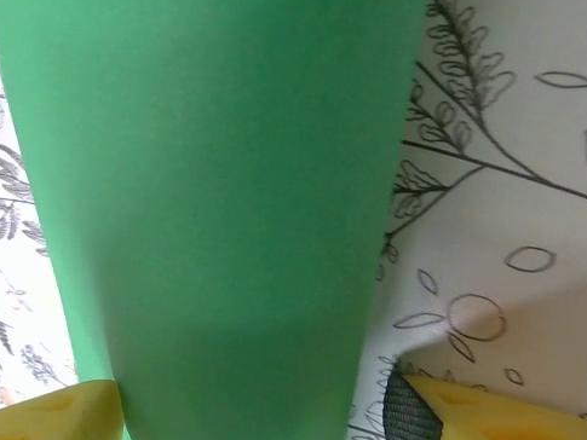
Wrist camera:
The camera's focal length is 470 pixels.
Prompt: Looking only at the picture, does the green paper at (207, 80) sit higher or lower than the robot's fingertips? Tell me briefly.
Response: The green paper at (207, 80) is higher in the picture.

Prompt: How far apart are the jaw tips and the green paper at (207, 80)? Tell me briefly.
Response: From the fingertips, the distance to the green paper at (207, 80) comes to 2.5 inches.

